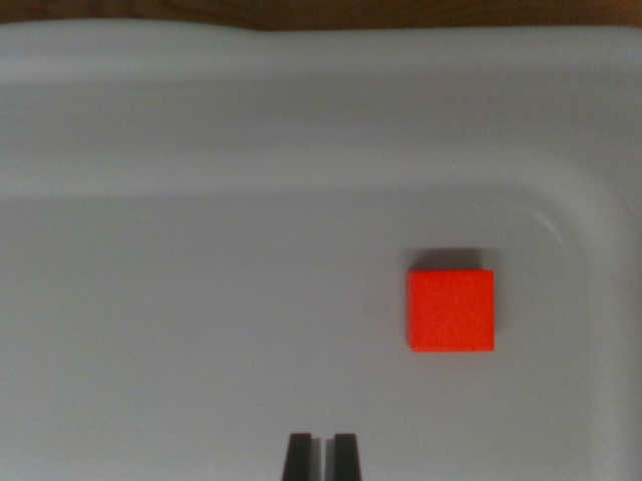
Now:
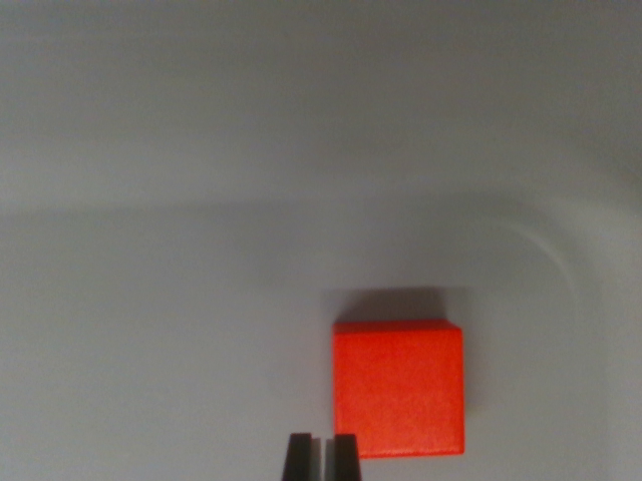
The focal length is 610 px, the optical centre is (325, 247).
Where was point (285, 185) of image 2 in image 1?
[377, 181]
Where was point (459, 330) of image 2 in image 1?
[491, 272]
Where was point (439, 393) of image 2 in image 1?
[478, 311]
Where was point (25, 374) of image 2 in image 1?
[211, 300]
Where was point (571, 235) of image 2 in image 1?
[562, 215]
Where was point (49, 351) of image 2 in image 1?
[226, 286]
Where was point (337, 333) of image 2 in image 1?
[413, 273]
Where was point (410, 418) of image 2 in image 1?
[460, 327]
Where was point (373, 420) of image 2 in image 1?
[436, 328]
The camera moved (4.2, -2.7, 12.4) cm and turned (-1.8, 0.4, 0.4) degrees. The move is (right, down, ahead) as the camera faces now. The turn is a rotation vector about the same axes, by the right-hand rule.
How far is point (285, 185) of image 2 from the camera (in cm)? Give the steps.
Match in image 1: (377, 181)
Lens distortion: small
Corrected for the turn = (377, 181) rotated by (1.8, -0.4, -0.4) degrees = (372, 161)
Disparity in x = 372 − 285 = 87 px
Pixels from centre = 372 − 325 = 47 px
Depth = (focal length × move right − pixels from centre × move ahead) / disparity = (610 × 4.2 − 47 × 12.4) / 87 = (2562 − 582.8) / 87 = 1979.2 / 87 = 22.7 cm
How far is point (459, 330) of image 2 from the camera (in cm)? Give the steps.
Match in image 1: (491, 272)
Lens distortion: small
Corrected for the turn = (491, 272) rotated by (1.8, -0.4, -0.4) degrees = (486, 252)
Disparity in y = 252 − 330 = -78 px
Pixels from centre = 252 − 247 = 5 px
Depth = (focal length × move down − pixels from centre × move ahead) / disparity = (610 × (-2.7) − 5 × 12.4) / (-78) = (-1647 − 62) / (-78) = -1709 / (-78) = 21.9 cm
